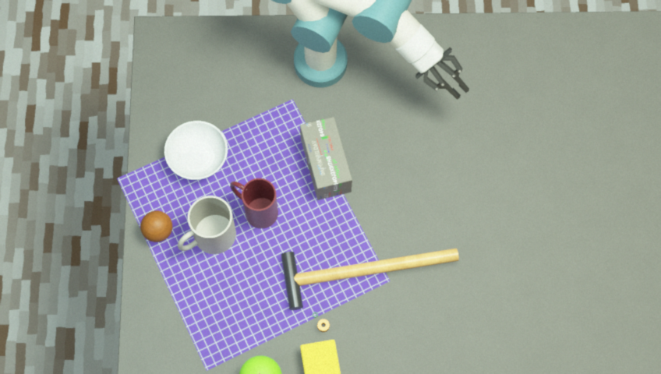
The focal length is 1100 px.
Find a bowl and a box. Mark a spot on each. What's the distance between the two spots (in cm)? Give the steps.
Bowl: at (196, 149), depth ≈ 220.7 cm
Box: at (326, 158), depth ≈ 213.2 cm
Difference in the image plane ≈ 26.3 cm
Depth difference = 220.7 − 213.2 = 7.5 cm
Distance = √(difference in the image plane² + depth difference²) = √(26.3² + 7.5²) = 27.3 cm
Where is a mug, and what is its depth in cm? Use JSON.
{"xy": [258, 199], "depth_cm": 217.4}
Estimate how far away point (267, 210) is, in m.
2.07
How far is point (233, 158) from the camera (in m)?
2.21
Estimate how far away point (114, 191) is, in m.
3.10
